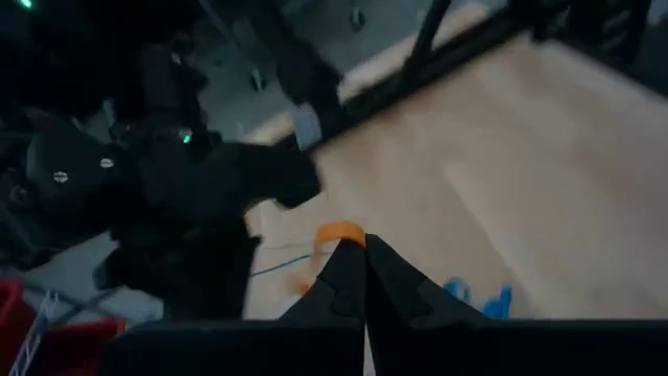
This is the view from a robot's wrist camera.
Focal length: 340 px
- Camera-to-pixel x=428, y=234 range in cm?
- 42.3 cm.
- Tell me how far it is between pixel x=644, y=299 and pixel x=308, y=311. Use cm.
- 36.0 cm.
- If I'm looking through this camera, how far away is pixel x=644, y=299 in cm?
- 28.8 cm.
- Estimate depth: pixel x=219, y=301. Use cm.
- 18.6 cm.
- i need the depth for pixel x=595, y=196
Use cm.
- 35.5 cm.
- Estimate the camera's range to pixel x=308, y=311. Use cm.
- 6.1 cm.
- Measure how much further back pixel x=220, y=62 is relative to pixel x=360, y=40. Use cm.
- 80.9 cm.
